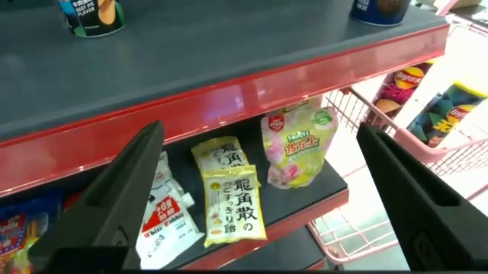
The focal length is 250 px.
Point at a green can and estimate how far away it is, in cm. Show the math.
Location: (453, 103)
Edge pixels: (434, 97), (457, 122)
Size in the image = √((457 - 434)² + (122 - 97)²) = 34 px
True size ≈ 5.9 cm
Depth = focal length × true size / size in the image = 250 × 5.9 / 34 = 43.4 cm
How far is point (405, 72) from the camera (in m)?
0.52
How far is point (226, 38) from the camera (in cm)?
28.7
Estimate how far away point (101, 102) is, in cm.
20.8
